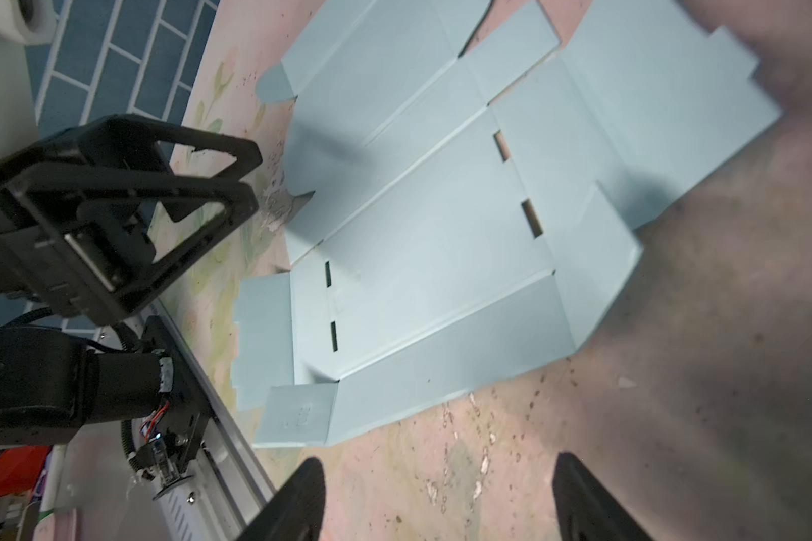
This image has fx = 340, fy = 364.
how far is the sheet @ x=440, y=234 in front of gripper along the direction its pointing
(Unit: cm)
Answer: ~12.6cm.
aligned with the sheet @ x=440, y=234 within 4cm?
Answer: Yep.
